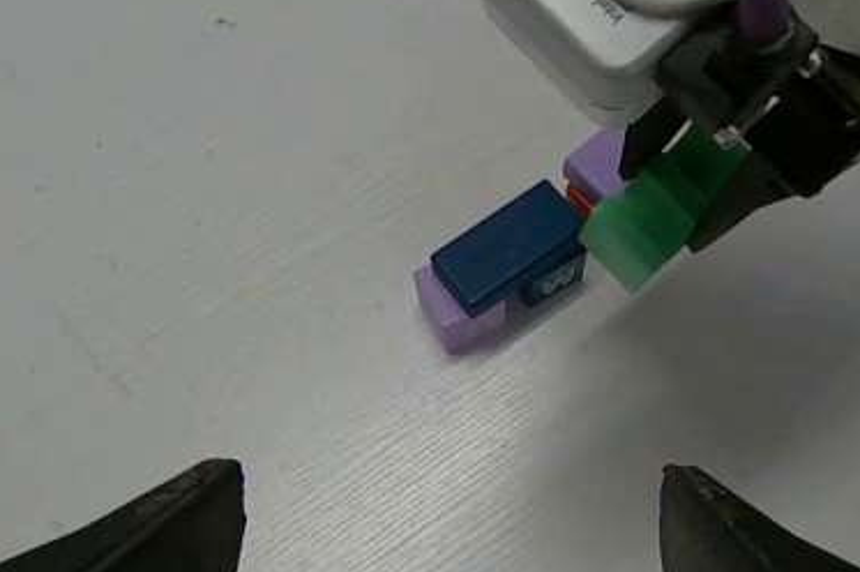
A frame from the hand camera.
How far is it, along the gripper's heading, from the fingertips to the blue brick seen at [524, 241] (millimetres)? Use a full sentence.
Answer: Along the gripper's pointing direction, the blue brick seen at [524, 241] lies ahead of the fingertips by 196 mm.
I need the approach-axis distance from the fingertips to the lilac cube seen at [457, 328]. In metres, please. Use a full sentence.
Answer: The approach-axis offset between the TCP and the lilac cube seen at [457, 328] is 0.177 m.
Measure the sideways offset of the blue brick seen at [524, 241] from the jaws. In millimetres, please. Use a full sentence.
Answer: The left-right offset of the blue brick seen at [524, 241] with respect to the end effector is 23 mm to the right.
